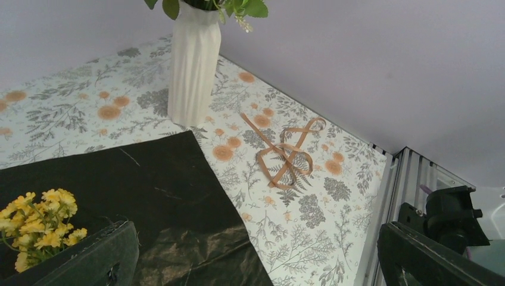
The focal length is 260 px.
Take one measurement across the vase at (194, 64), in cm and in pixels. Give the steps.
Actual size ~ 7.9 cm
Edges: (171, 61), (215, 68)
Size in the image = sqrt((215 - 171)**2 + (68 - 61)**2) = 45 px
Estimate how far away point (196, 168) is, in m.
0.469
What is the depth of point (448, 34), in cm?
53.5
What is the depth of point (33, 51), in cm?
48.2
